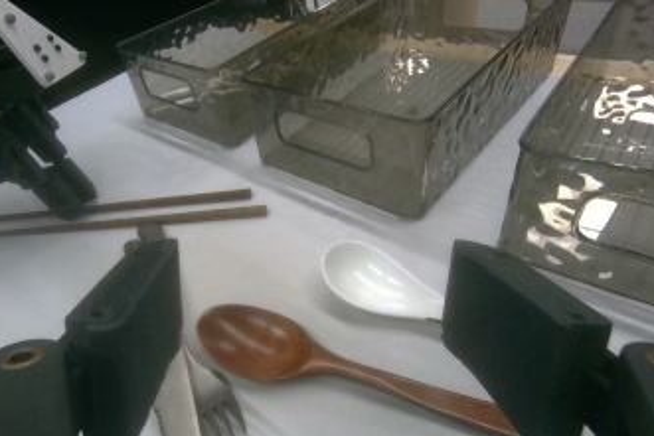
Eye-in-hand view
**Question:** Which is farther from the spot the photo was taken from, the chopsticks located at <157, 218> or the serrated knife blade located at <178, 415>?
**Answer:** The chopsticks, I'd say.

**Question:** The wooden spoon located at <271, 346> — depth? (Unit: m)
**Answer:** Approximately 0.22 m.

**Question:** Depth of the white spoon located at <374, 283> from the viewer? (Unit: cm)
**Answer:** Roughly 25 cm from the viewpoint.

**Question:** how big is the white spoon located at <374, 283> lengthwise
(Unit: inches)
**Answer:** About 3 in.

